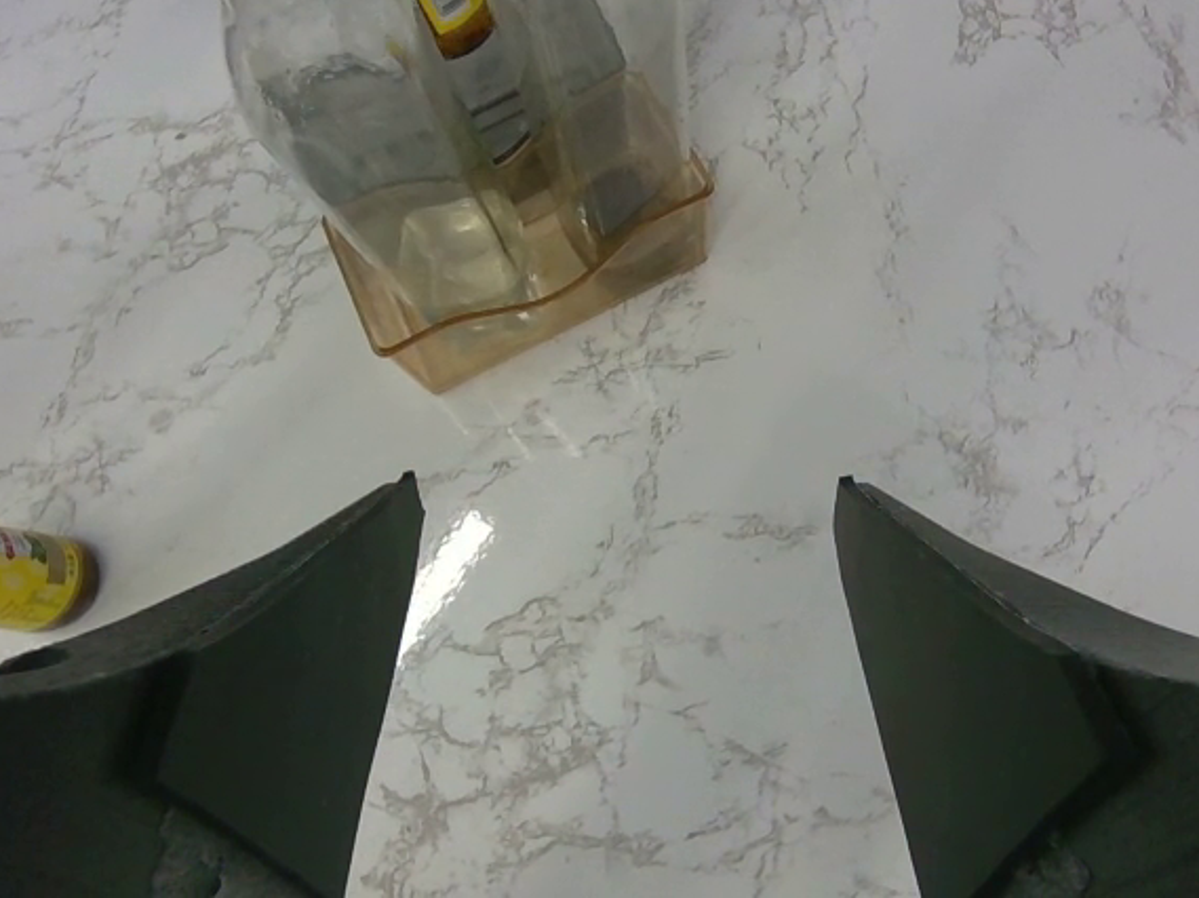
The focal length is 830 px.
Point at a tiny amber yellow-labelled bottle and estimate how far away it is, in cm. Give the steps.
Pixel: (28, 580)
Endpoints: (30, 532), (30, 629)
Span in the image = 629 - 532 = 97 px
True span: about 4.3 cm
Distance from the camera = focal length * true span / span in the image = 830 * 4.3 / 97 = 36.8 cm
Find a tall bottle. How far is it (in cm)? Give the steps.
Pixel: (340, 85)
Endpoints: (254, 133), (434, 46)
Span in the image = sqrt((434 - 254)^2 + (133 - 46)^2) = 200 px
True span: about 6.1 cm
Distance from the camera = focal length * true span / span in the image = 830 * 6.1 / 200 = 25.3 cm
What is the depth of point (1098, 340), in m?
0.378
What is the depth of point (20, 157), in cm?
48.8
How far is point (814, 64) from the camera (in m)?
0.447
